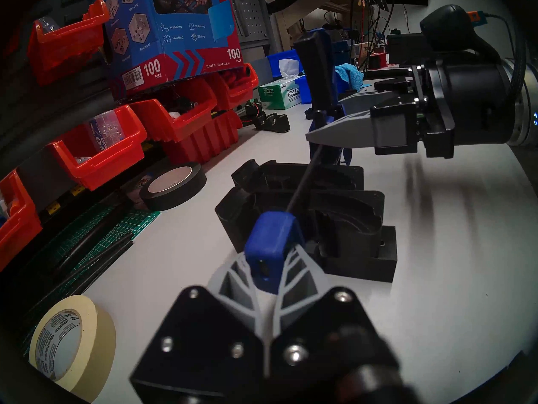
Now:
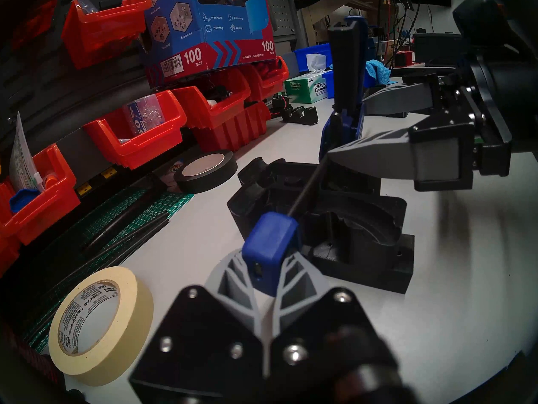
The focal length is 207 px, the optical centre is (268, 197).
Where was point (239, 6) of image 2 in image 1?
[201, 14]
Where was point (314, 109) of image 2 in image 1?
[285, 116]
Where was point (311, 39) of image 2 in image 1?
[286, 43]
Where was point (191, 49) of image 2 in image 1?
[150, 61]
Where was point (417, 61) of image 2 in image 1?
[391, 62]
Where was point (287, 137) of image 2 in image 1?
[259, 145]
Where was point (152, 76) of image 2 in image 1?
[114, 89]
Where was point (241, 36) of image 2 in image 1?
[204, 45]
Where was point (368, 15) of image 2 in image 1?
[343, 17]
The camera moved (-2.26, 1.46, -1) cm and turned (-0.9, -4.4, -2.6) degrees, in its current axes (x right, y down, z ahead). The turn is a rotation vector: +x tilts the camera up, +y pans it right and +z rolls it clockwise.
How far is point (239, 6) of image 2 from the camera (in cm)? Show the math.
In image 1: (201, 14)
Lens distortion: too large to triangulate
Depth ≈ 27.6 cm
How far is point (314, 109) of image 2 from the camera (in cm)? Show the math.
In image 1: (285, 116)
Lens distortion: small
Without the rotation = (285, 116) rotated by (0.9, 4.4, 2.6) degrees = (305, 113)
Parallax in x = 305 - 314 = -9 px, too small to triangulate
Depth ≈ 43.4 cm
